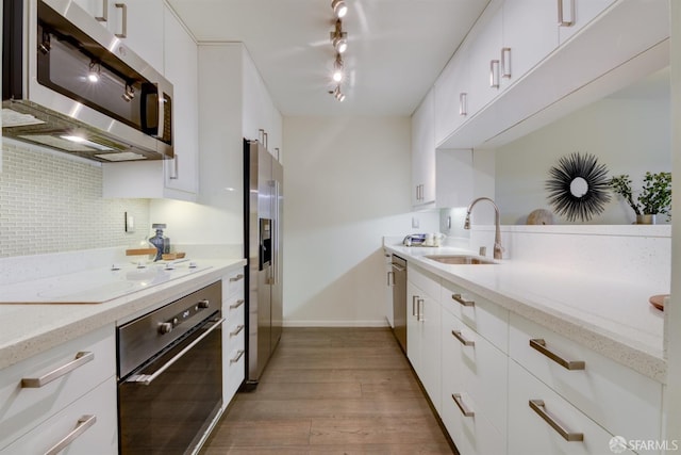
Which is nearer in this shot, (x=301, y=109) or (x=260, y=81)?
(x=260, y=81)

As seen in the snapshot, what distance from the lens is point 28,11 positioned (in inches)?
34.2

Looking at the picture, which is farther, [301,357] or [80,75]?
[301,357]

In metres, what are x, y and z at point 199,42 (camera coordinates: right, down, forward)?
(-0.96, -1.26, 1.99)

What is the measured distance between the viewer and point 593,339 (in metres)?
0.62

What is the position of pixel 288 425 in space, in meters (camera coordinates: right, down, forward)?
(-0.29, 1.12, 1.66)

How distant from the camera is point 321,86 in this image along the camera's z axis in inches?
102

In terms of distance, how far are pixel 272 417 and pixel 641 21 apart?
2.36 metres

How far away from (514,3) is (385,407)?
7.38 ft

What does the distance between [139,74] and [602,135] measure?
7.21 ft

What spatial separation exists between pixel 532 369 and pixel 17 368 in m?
1.25

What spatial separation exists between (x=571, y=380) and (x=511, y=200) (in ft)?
5.32

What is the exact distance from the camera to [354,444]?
1.52m

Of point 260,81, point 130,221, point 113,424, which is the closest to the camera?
point 113,424

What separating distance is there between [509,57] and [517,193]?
96 centimetres

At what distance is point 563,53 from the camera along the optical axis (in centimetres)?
110

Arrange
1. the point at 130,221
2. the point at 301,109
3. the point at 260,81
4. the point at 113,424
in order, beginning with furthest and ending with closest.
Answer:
the point at 301,109, the point at 260,81, the point at 130,221, the point at 113,424

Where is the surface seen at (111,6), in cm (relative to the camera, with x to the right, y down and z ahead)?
(-99, -95, 126)

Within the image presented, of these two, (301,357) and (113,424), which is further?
(301,357)

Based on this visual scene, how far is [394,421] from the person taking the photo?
5.58ft

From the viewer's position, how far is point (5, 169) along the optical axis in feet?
3.83

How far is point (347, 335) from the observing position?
3043 millimetres

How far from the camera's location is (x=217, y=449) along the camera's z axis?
149 cm
